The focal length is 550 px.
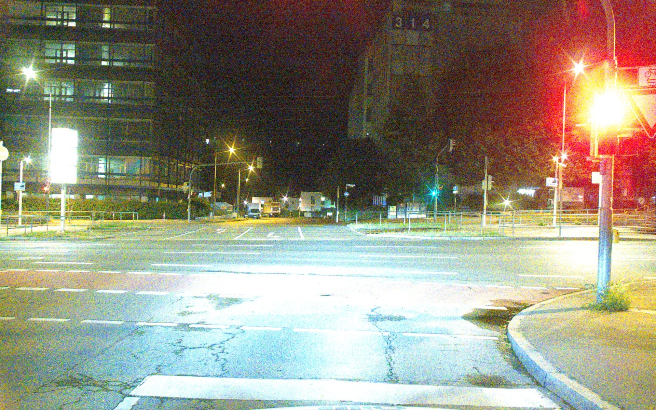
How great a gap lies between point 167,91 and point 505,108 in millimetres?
37541

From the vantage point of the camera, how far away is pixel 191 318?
743cm

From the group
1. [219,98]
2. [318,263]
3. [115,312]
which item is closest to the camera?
[115,312]

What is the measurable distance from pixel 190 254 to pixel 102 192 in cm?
4725

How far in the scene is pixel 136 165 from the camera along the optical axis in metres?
58.9

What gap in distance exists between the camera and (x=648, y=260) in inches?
638

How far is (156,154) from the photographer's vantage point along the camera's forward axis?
6040 centimetres

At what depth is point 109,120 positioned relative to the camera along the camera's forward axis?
192 ft

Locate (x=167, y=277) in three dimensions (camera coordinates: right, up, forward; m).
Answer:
(-3.40, -1.49, 11.33)

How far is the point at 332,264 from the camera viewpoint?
47.7 feet

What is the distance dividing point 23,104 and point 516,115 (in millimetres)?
50888

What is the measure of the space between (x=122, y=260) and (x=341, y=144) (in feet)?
154

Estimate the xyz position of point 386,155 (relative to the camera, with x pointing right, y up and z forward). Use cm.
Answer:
(521, 430, 5358)

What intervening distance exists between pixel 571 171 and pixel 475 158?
13.9 metres

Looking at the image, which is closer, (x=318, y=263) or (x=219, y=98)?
(x=318, y=263)

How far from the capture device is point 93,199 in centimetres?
5380

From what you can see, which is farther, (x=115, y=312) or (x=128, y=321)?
(x=115, y=312)

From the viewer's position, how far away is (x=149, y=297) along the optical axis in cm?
901

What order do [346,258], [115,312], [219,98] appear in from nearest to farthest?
[115,312] → [346,258] → [219,98]

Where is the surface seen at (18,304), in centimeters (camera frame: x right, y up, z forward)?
(-464, -145, 813)

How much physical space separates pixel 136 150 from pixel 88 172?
5825 millimetres

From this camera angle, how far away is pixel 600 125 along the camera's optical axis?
8.83 m

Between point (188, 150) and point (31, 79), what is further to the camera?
point (188, 150)
